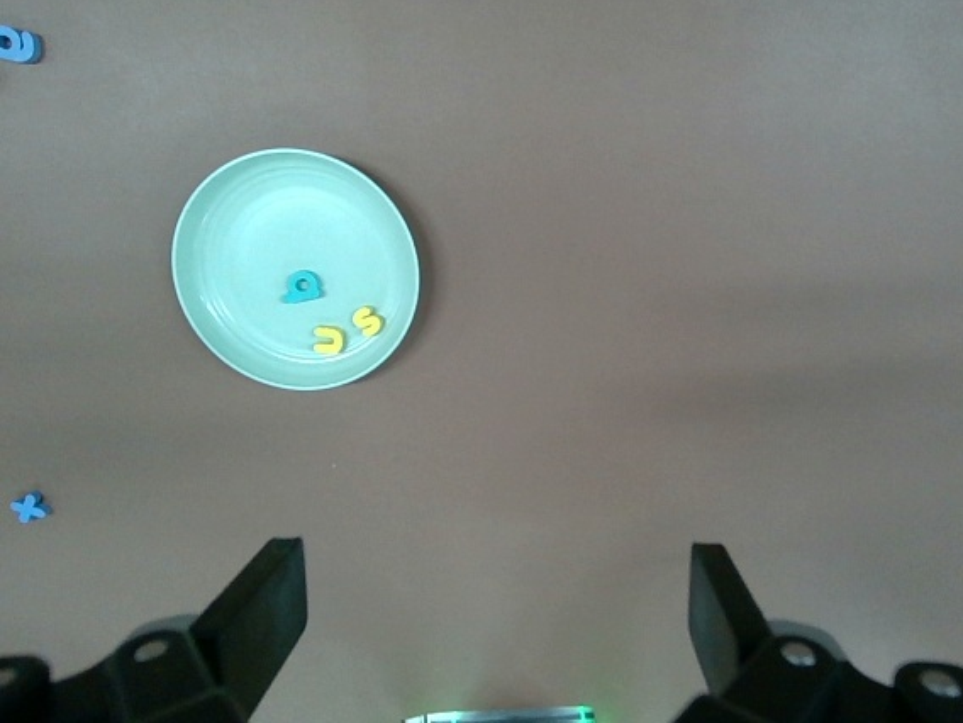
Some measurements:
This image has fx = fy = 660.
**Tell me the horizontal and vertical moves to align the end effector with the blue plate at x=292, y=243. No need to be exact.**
20 centimeters to the left, then 8 centimeters up

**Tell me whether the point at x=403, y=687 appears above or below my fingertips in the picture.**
below

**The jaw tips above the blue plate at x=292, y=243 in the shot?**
no

